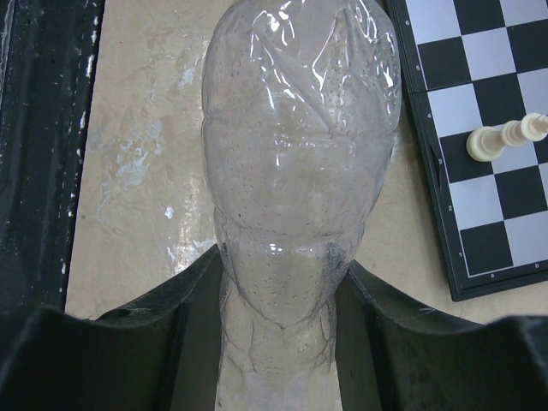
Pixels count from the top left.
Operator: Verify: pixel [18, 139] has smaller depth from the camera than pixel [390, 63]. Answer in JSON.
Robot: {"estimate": false}
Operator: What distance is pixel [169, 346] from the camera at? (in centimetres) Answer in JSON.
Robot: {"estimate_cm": 6.9}
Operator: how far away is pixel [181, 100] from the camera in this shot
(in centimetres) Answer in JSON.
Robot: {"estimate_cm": 26.4}
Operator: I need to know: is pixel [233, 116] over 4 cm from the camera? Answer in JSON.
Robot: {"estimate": true}
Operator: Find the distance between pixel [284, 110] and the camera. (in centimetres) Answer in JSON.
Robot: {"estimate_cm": 7.6}
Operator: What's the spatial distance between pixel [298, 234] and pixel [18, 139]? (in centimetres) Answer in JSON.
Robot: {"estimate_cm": 27.3}
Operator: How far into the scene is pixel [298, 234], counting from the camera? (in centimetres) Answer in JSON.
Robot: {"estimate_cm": 8.5}
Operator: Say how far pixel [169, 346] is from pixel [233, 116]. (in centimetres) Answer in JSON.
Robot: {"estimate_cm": 5.3}
